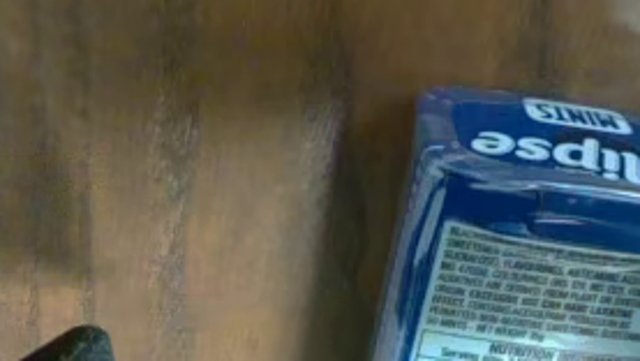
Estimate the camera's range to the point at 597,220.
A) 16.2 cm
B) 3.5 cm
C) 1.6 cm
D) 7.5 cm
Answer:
D
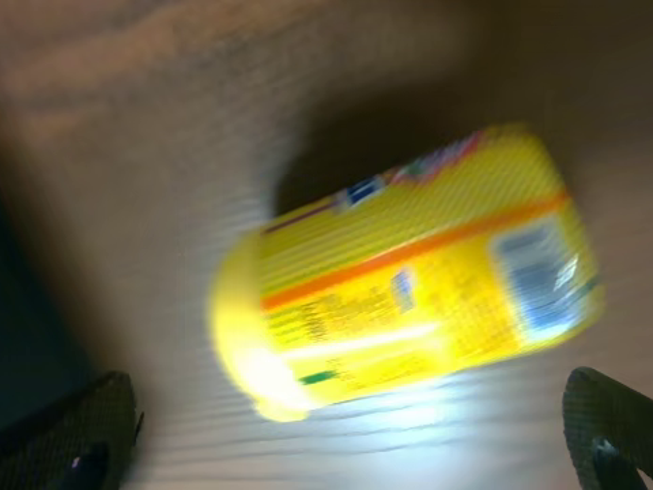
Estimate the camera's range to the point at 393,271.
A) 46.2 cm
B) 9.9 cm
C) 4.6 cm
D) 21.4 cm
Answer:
B
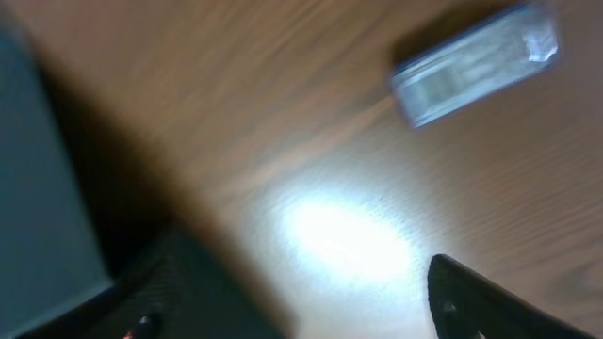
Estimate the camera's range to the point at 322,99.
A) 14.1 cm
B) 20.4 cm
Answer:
B
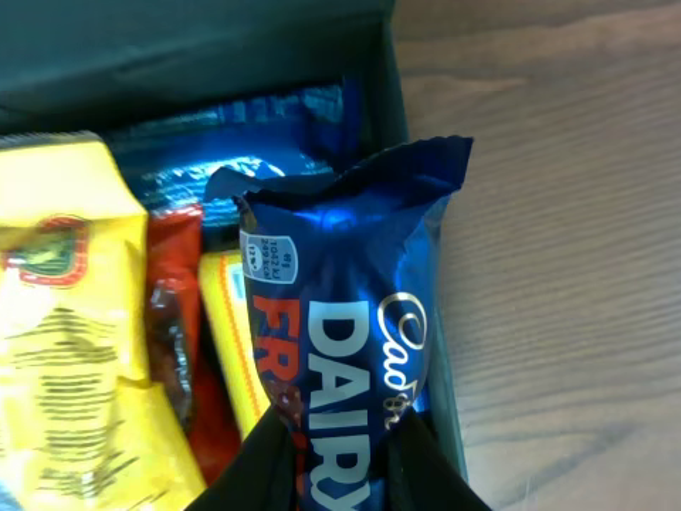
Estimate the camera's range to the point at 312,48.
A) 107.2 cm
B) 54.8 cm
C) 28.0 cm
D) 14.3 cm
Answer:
D
